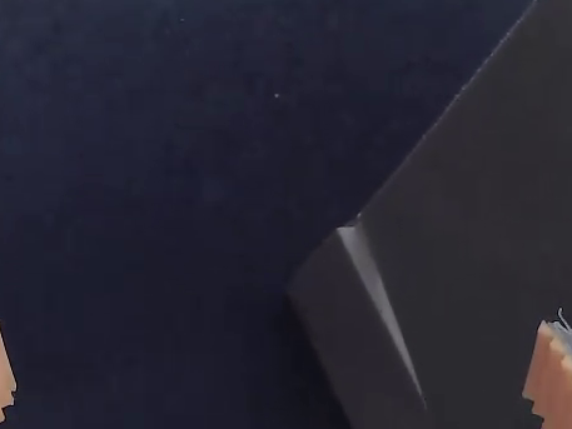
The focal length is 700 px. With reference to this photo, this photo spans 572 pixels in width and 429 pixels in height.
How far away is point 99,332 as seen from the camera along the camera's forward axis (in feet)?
0.876

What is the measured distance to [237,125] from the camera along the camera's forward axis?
0.997 feet

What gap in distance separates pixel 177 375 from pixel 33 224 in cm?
8.7

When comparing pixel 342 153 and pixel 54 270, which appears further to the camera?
pixel 342 153

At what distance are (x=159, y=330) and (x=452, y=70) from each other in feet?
0.635

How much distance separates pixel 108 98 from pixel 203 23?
0.194ft

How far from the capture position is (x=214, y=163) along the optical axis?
297mm

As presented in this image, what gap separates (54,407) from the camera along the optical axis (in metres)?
0.254

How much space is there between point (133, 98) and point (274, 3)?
0.086 m

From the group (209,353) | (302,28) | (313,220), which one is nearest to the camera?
(209,353)

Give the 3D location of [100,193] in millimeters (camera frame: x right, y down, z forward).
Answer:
(-78, -9, 282)

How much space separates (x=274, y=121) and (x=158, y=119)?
2.05 inches

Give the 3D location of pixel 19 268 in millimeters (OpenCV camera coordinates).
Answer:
(-110, 22, 266)

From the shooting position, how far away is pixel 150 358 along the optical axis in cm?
26.9

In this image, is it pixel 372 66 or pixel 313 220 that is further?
pixel 372 66

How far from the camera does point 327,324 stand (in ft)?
0.826

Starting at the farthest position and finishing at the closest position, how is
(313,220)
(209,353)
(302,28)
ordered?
(302,28) → (313,220) → (209,353)

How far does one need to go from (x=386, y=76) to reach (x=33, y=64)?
6.62 inches

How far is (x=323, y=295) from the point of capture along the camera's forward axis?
246mm

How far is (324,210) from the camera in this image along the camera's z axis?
0.991ft

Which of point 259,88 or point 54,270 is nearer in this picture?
point 54,270

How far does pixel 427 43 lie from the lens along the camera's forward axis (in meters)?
0.339

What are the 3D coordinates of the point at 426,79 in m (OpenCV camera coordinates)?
(0.070, -0.067, 0.333)
